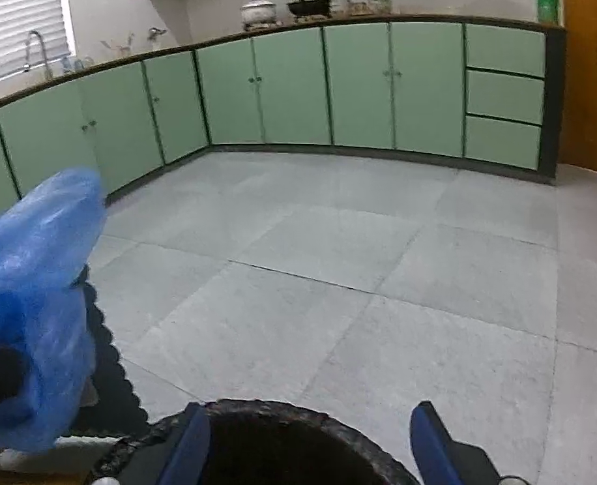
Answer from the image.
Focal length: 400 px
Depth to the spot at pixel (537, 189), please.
5.2 ft.
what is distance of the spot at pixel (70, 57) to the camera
6.9 ft.
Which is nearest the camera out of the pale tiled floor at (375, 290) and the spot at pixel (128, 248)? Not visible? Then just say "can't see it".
The pale tiled floor at (375, 290).
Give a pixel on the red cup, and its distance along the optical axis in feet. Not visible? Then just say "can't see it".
can't see it
